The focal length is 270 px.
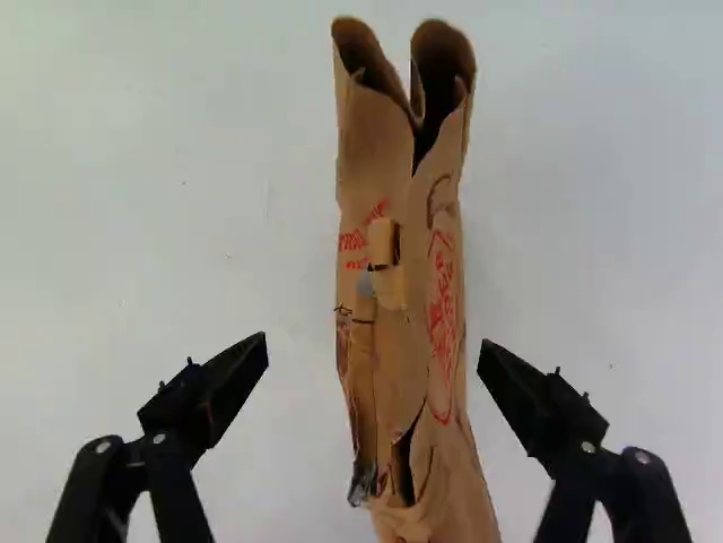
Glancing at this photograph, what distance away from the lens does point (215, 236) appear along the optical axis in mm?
458

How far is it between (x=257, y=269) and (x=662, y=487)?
0.485m

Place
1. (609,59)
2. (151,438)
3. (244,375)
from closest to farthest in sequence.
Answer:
(151,438)
(244,375)
(609,59)

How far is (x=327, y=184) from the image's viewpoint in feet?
1.474

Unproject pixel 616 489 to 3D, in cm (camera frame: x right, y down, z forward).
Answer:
(9.5, 8.0, 10.0)

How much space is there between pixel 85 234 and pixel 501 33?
780 mm

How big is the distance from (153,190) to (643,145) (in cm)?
82.9

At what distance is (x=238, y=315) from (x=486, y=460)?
50.4cm

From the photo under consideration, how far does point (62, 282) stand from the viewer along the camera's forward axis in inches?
18.28

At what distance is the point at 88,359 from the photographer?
474 mm

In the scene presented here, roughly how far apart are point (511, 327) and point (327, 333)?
0.314m

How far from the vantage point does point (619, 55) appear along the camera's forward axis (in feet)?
1.399

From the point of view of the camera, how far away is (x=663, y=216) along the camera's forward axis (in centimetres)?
44.1

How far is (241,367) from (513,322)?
44.0cm

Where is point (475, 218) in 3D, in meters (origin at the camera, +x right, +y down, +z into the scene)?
(0.172, -0.107, 0.446)

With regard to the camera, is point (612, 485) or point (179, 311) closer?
point (612, 485)

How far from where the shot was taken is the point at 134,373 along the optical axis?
0.475 metres

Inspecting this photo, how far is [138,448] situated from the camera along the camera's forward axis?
0.335ft

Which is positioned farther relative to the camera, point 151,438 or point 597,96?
point 597,96

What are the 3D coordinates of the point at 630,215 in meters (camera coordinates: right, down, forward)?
(0.436, -0.114, 0.442)

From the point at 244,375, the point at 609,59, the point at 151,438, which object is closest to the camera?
the point at 151,438

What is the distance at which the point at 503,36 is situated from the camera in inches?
16.85

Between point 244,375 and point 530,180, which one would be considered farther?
point 530,180
